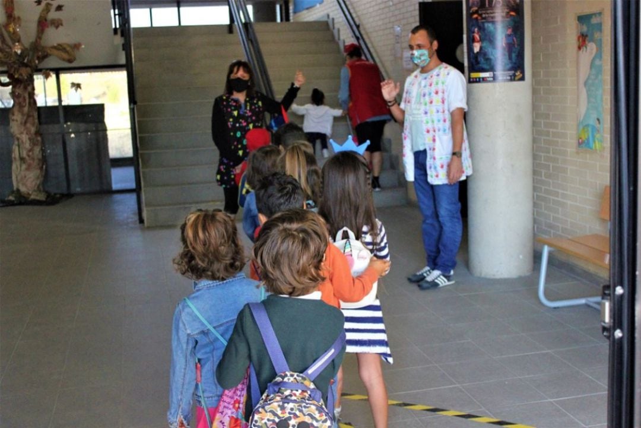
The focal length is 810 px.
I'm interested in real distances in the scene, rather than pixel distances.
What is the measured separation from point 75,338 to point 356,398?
213 centimetres

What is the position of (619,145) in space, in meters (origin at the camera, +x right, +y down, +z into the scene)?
(0.58, -0.13, 1.58)

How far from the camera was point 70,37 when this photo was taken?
466 inches

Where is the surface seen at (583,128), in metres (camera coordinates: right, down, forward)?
(1.88, -0.61, 5.80)

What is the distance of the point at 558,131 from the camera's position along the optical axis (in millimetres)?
6141

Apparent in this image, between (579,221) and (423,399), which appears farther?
(579,221)

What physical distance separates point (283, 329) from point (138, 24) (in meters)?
15.4

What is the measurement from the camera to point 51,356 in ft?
16.0

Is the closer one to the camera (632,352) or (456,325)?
(632,352)

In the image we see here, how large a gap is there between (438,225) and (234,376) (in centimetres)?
385

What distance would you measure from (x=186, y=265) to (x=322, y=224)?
492mm

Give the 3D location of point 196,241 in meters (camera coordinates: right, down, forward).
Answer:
(-0.41, 0.09, 2.68)

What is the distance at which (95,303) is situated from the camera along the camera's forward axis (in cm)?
600

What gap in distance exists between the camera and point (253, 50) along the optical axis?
34.8 ft

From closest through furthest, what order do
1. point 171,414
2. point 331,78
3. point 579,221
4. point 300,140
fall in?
point 171,414 < point 300,140 < point 579,221 < point 331,78

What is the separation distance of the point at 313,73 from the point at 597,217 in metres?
6.51

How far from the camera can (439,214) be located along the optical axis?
592cm

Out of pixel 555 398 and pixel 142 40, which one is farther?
pixel 142 40

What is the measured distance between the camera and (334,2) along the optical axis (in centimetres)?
1227

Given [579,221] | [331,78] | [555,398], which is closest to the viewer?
[555,398]

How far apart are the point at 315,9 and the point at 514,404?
34.7 feet

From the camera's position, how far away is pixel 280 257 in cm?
238

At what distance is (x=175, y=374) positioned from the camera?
2.67m
